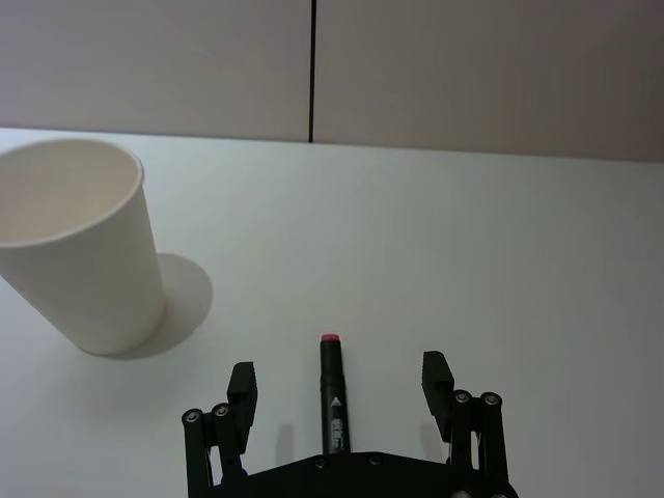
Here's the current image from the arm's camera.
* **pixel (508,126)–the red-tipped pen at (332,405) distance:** 36.8 centimeters
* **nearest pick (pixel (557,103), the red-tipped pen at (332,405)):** the red-tipped pen at (332,405)
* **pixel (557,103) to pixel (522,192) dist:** 10.1 centimeters
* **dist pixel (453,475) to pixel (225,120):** 43.1 centimeters
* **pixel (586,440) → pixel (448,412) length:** 21.9 centimeters
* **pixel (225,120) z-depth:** 45.7 centimeters
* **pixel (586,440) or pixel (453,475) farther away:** pixel (586,440)
